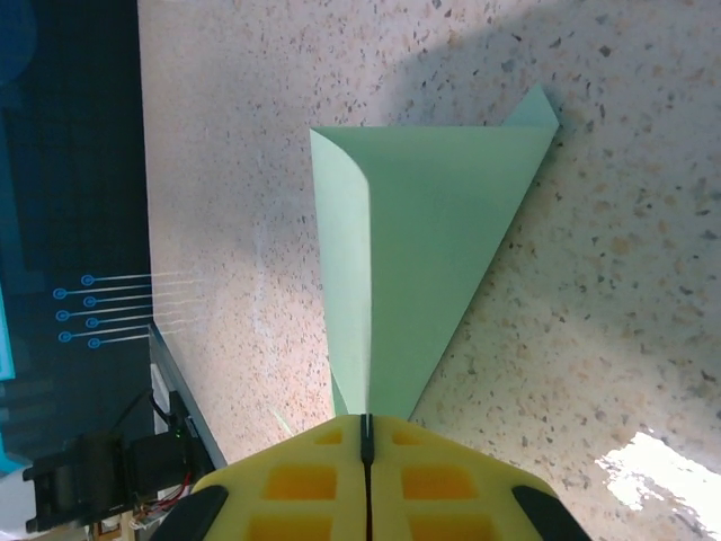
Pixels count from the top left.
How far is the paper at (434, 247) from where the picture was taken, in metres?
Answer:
I'd estimate 0.116 m.
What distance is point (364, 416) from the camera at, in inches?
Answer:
About 3.4 in.
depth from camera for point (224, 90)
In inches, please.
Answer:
12.8 in or so.
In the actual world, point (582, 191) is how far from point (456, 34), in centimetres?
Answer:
About 6.7 cm.
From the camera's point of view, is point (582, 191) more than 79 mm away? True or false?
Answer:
True.
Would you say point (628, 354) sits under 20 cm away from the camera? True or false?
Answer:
True.
